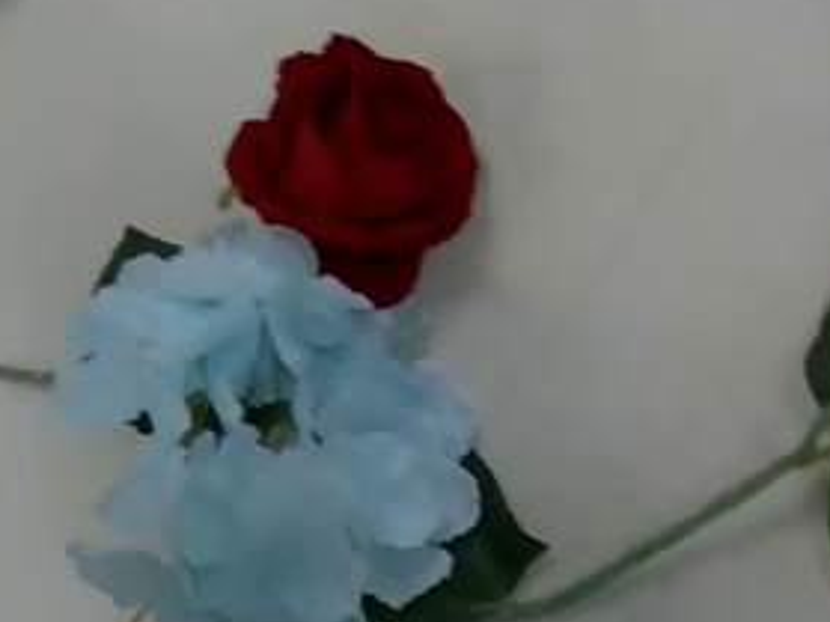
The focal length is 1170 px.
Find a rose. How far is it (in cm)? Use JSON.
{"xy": [367, 162], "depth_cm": 41.7}
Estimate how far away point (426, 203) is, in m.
0.429
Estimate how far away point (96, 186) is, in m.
0.576
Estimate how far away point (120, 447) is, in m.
0.534
